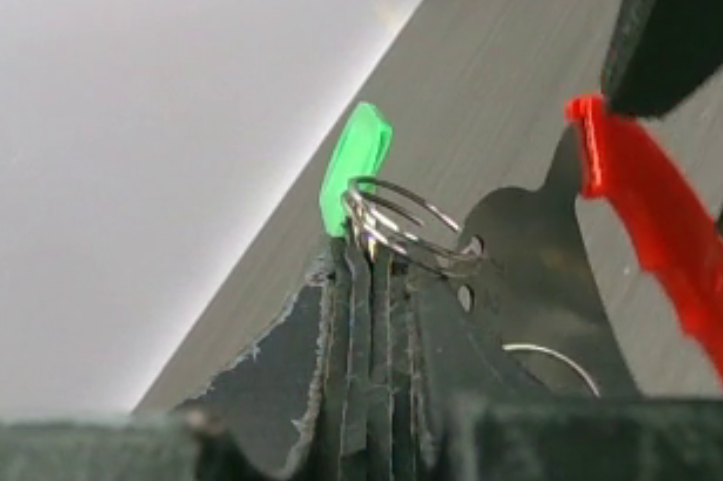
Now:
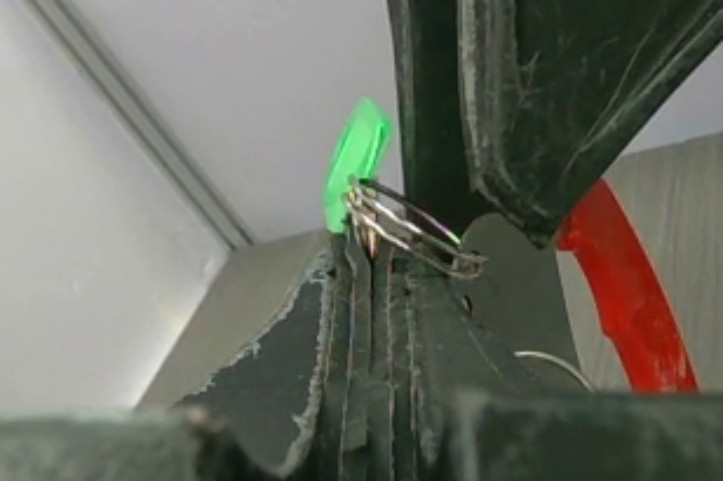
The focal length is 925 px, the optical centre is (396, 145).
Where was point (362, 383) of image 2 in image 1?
on the gripper
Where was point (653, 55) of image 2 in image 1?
moved
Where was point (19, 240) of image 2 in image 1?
out of view
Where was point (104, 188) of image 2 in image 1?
out of view
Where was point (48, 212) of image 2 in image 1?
out of view
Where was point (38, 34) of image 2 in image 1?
out of view
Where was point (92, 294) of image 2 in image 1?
out of view
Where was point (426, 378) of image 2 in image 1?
on the gripper
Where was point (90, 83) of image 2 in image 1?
out of view
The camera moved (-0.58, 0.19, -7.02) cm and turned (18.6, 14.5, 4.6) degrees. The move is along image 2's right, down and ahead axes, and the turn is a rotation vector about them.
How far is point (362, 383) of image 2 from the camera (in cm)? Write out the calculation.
Match in image 1: it moves with the camera, so can't triangulate
Depth ~ 8.7 cm
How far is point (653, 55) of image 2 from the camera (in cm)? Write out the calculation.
Match in image 1: it moved, so can't triangulate
Depth ~ 13.5 cm
